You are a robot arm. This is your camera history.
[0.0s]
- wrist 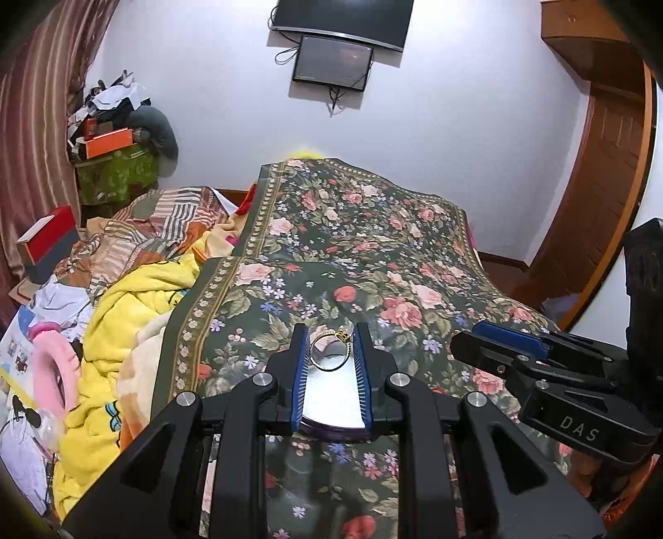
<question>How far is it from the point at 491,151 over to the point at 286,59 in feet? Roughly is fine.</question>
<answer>About 5 feet</answer>
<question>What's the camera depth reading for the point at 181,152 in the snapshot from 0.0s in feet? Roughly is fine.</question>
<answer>About 4 feet</answer>
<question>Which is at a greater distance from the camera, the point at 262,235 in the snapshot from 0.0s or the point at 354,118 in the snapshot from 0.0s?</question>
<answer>The point at 354,118 in the snapshot from 0.0s</answer>
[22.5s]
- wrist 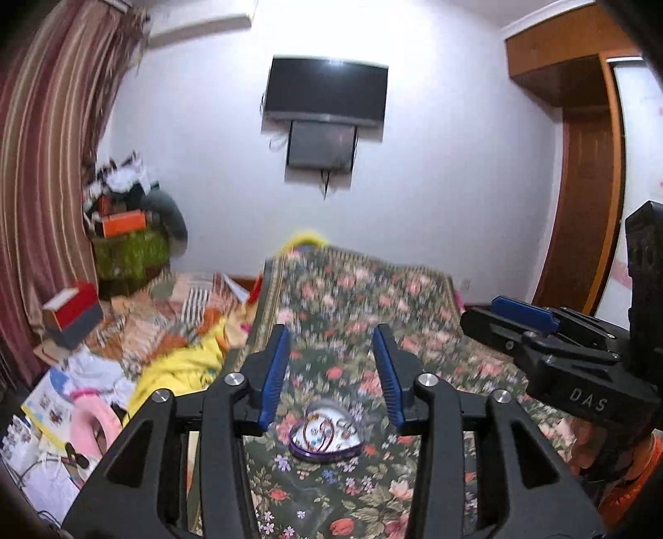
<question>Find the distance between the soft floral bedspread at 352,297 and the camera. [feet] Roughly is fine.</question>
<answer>About 3 feet</answer>
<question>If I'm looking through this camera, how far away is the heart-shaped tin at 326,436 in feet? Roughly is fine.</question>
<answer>About 1 foot</answer>
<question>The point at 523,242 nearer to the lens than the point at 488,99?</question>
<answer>No</answer>
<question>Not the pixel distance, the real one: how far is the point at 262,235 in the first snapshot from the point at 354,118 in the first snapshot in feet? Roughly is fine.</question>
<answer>About 4 feet</answer>
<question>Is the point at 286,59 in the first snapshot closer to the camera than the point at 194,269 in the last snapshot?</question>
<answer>Yes</answer>
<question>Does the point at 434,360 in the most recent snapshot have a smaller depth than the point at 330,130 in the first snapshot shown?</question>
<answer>Yes</answer>
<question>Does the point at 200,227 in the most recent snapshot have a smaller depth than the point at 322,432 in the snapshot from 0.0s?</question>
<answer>No</answer>
